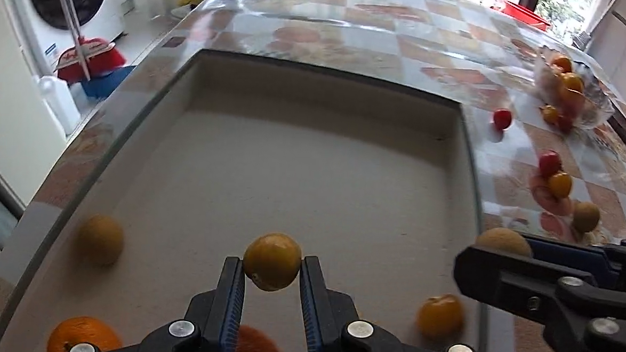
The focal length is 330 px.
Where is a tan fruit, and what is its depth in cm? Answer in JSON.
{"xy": [100, 239], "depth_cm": 15.4}
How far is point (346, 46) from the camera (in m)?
0.321
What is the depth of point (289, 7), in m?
0.386
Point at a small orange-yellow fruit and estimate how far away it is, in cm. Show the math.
Location: (272, 262)
Endpoints: (252, 281), (294, 240)
Span in pixels = sqrt((294 - 252)^2 + (281 - 240)^2) = 59 px
Actual span: about 2.1 cm
Depth = focal length * actual span / span in pixels = 330 * 2.1 / 59 = 11.7 cm
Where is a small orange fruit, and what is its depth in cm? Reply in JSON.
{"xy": [441, 315], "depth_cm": 12.9}
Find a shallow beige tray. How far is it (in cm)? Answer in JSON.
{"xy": [323, 159], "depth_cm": 21.7}
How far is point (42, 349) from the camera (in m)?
0.127
